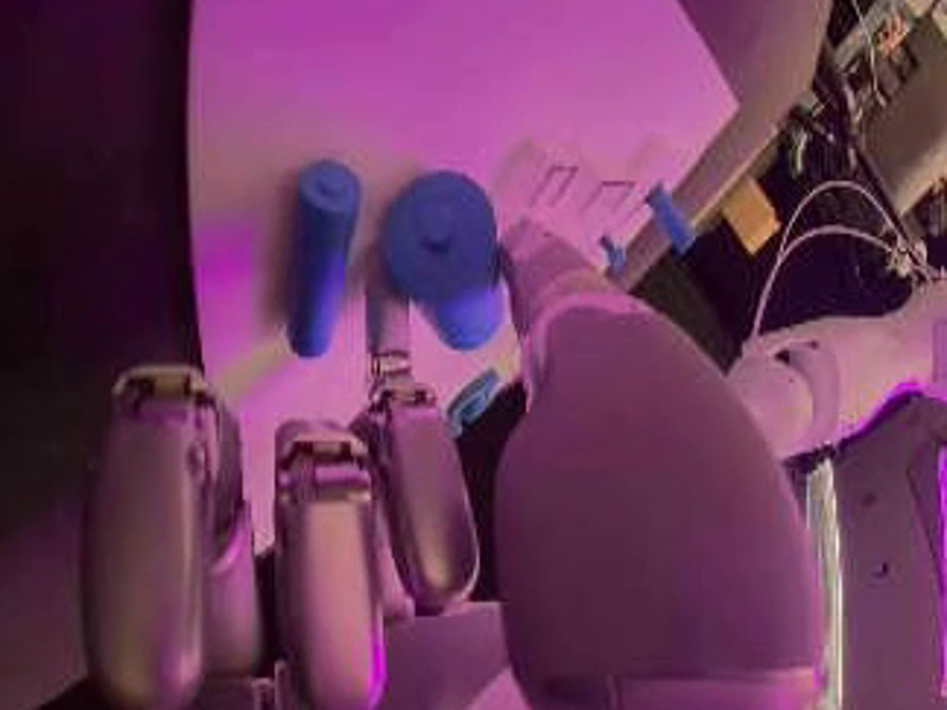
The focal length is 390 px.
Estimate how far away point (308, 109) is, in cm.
6.9
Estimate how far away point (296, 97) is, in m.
0.07
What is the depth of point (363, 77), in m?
0.07
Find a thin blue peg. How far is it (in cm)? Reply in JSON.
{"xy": [325, 252], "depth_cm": 8.2}
